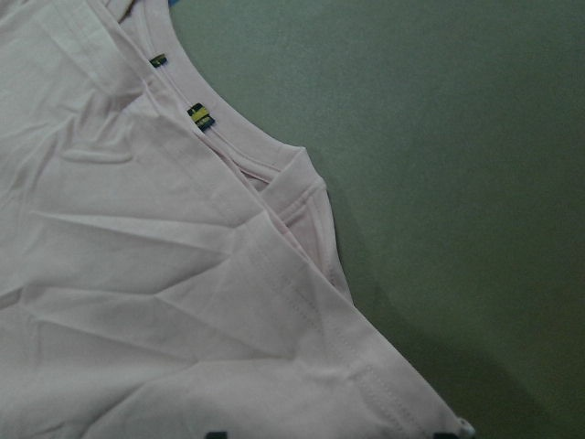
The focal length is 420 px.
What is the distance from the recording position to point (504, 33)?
21.9 cm

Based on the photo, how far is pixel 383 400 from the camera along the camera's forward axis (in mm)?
175

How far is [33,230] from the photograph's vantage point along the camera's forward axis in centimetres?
23.9

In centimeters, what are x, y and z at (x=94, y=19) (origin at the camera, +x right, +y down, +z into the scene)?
(-12.9, -12.9, 27.4)

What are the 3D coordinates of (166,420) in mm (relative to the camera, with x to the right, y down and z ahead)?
(-59, 95, 198)

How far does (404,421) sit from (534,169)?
12.8cm

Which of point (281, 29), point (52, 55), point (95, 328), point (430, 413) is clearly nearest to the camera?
point (430, 413)

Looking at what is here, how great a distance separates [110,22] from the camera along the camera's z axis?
0.271 m

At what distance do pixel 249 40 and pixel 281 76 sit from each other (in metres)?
0.033

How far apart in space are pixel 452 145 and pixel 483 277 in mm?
66

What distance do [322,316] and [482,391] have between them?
0.074m

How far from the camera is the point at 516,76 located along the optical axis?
0.212m

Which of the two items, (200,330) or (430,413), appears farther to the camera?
(200,330)

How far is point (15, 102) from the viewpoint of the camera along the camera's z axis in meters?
0.268

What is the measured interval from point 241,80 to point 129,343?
0.154 meters

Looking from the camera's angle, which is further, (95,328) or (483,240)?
(95,328)

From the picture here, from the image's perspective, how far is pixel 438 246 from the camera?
0.646 feet

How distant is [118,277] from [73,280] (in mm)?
26

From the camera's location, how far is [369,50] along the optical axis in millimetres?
231

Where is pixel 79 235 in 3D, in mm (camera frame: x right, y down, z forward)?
(-118, 10, 233)

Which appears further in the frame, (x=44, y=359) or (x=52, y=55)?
(x=52, y=55)

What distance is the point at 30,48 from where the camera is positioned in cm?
27.9

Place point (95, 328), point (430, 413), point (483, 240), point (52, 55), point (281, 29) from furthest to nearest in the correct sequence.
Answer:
1. point (52, 55)
2. point (281, 29)
3. point (95, 328)
4. point (483, 240)
5. point (430, 413)
